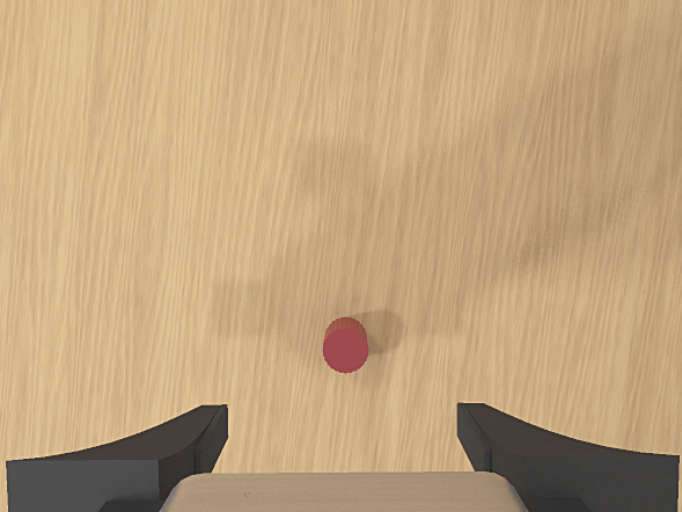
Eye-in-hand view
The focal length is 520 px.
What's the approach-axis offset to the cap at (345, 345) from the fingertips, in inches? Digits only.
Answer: 4.7
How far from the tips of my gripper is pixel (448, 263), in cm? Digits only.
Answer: 16.1
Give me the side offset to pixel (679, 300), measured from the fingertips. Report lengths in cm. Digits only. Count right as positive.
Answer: +19.7
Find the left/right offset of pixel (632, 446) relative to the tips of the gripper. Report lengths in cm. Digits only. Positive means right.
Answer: +17.2
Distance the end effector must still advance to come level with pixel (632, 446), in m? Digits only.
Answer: 0.143
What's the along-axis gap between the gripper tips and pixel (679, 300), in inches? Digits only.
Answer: 5.6
